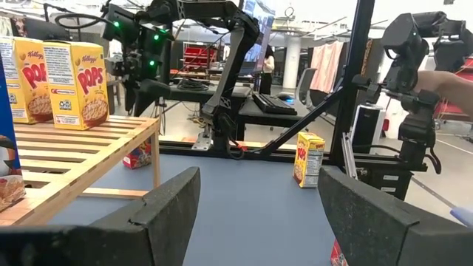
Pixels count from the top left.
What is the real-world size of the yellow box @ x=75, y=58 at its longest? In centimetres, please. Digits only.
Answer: 12.0
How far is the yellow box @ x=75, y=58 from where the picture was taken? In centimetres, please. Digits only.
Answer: 32.1
